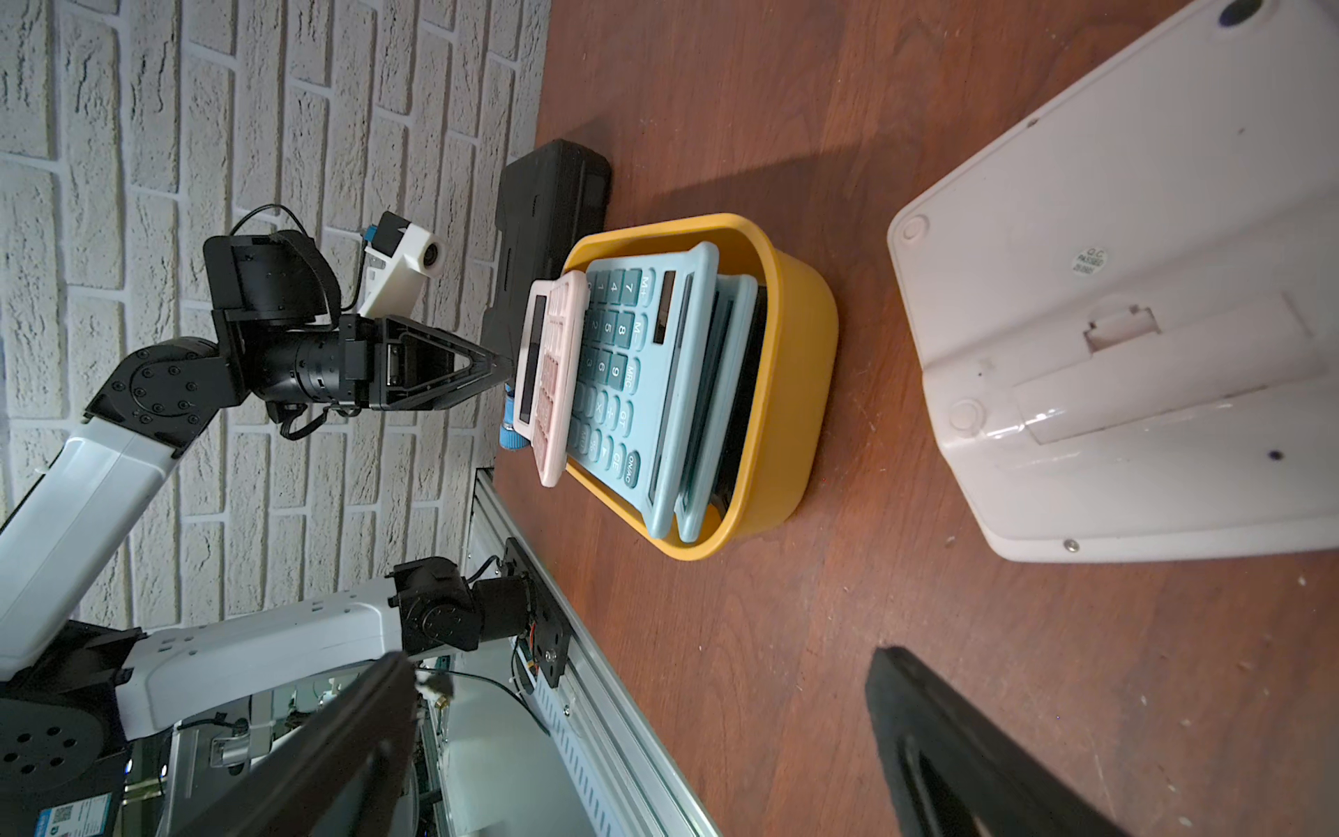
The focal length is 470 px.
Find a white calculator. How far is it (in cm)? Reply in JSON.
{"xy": [1122, 327], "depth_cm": 14.4}
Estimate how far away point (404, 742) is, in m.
0.09
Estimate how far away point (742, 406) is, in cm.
21.1
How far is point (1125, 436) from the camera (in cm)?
13.9
